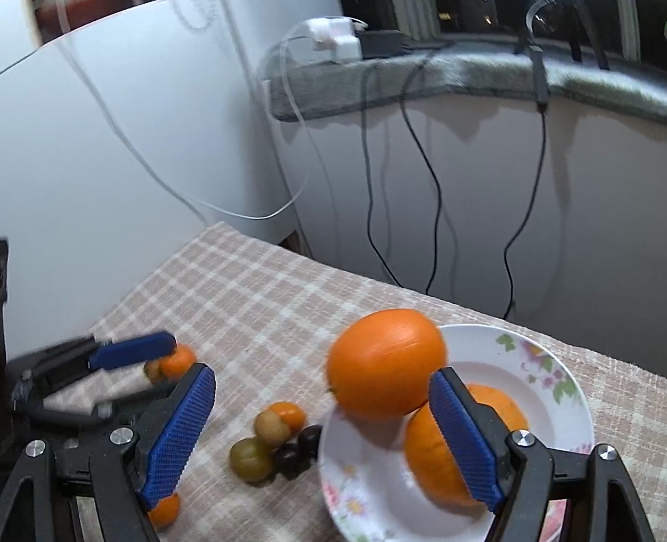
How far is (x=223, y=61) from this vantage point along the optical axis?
0.445 metres

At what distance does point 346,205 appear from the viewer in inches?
22.35

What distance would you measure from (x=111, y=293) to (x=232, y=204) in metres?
0.259

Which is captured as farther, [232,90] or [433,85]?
[232,90]

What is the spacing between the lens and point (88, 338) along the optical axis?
17.9cm

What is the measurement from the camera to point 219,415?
250 millimetres

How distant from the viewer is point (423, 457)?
146 millimetres

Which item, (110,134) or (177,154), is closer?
(110,134)

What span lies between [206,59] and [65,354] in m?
0.478

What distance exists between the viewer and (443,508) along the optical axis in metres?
0.157

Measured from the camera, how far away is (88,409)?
0.883 ft

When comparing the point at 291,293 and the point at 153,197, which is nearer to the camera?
the point at 291,293

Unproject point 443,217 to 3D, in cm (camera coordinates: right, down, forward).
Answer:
(16.0, -7.8, 45.5)

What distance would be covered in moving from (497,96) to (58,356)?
1.480 ft

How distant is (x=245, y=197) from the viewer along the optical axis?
0.575m

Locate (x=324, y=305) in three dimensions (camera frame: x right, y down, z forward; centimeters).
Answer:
(-0.9, 3.4, 32.7)

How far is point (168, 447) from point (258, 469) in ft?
0.490
